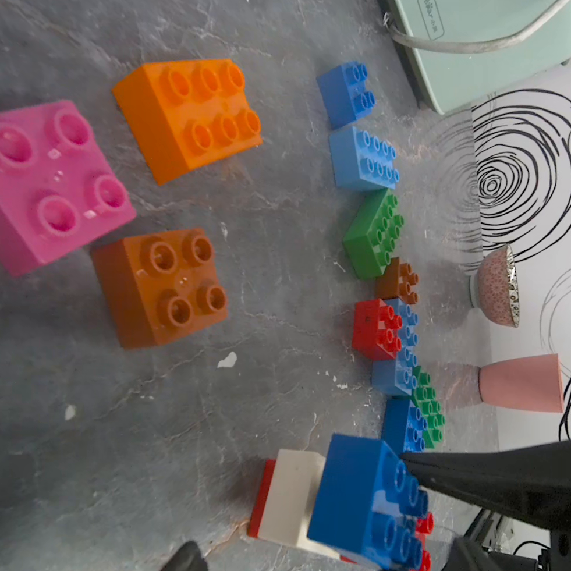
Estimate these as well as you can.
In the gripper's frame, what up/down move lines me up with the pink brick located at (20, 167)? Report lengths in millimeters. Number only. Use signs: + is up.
78
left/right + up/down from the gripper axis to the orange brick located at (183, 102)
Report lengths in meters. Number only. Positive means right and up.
-0.049, 0.093
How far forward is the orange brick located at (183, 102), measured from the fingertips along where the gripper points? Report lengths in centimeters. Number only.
9.3
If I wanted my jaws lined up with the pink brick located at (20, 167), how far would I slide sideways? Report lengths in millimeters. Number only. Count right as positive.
-70
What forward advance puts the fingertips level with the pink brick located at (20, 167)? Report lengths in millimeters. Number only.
33
